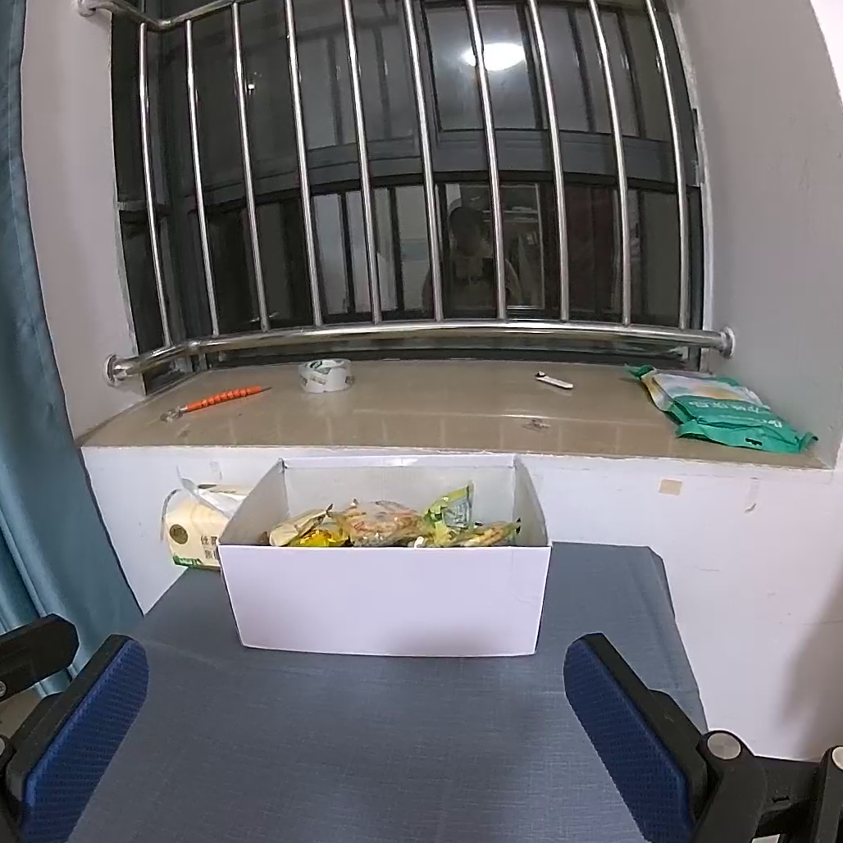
> Which way does the white cardboard box at <325, 600> have to go in the picture to reach the green-and-white wipes packet? Up or down?
Up
> Would a person carrying the green-and-white wipes packet over to the white cardboard box at <325, 600> have to move it toward the right or the left side of the photo?
Left
> In terms of width, is the white cardboard box at <325, 600> larger than 200 mm? Answer yes or no.
Yes
